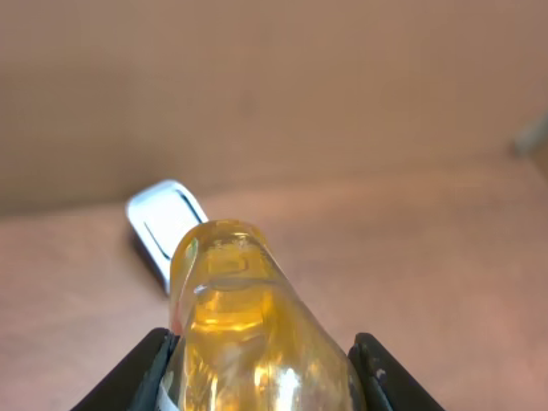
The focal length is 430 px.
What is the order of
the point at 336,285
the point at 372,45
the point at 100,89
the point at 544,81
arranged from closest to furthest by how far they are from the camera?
the point at 100,89 → the point at 372,45 → the point at 336,285 → the point at 544,81

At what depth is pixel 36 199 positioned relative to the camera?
585 mm

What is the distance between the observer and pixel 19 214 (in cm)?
59.1

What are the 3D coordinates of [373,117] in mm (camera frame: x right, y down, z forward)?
(155, -138, 677)

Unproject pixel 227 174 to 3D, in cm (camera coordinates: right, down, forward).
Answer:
(-7.4, -4.9, 67.8)

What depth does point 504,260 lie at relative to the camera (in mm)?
813

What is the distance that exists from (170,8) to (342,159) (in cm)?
42.3

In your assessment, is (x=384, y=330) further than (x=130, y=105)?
Yes

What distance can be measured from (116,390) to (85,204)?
619 mm

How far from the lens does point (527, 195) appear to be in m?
0.942

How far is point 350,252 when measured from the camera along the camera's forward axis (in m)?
0.719

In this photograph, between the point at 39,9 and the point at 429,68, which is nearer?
the point at 39,9

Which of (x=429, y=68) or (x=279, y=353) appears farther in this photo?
(x=429, y=68)

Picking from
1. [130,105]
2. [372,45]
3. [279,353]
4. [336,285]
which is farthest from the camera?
[336,285]

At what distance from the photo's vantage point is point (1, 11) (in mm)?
364

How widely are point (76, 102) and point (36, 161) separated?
0.111 meters

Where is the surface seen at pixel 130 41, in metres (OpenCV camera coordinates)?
(-0.145, -0.165, 0.428)

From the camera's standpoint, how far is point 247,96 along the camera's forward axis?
54.7 centimetres

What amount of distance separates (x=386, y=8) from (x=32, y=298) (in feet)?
1.839

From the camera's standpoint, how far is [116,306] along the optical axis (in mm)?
562

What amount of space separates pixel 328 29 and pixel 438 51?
0.616ft

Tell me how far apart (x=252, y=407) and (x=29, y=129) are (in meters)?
0.505

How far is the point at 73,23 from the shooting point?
393 millimetres
